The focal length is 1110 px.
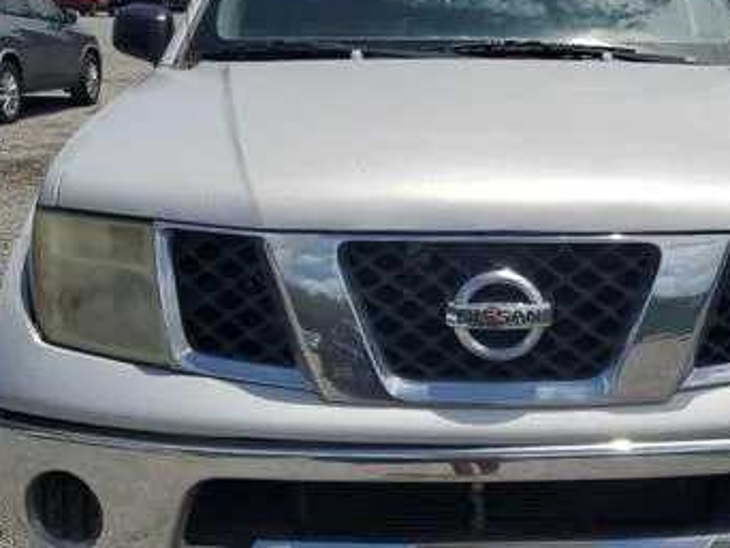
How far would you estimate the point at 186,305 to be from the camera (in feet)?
6.84

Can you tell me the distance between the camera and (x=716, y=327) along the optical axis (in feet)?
6.52

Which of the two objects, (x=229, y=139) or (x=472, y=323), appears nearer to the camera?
(x=472, y=323)

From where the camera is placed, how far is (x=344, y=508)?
6.95 feet

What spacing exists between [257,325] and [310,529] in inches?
15.6

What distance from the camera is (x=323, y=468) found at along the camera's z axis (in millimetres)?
1958

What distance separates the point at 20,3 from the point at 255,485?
1322cm

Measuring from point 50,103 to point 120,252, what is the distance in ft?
47.9

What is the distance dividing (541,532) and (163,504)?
26.9 inches

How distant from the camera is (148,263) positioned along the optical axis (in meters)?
2.10

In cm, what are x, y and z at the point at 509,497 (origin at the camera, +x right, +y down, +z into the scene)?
(27, 42, 209)

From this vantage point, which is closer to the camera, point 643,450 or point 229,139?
point 643,450

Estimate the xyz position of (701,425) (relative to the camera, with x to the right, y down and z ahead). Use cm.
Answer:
(59, 27, 192)

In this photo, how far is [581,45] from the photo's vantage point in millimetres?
3071

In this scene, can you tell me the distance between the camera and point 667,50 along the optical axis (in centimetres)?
309

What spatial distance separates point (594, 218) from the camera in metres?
1.95

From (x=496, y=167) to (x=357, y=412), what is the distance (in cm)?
52

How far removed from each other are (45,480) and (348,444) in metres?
0.60

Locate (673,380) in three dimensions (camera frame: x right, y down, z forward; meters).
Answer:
(0.55, 0.19, 1.95)

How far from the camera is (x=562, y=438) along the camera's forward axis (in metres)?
1.93
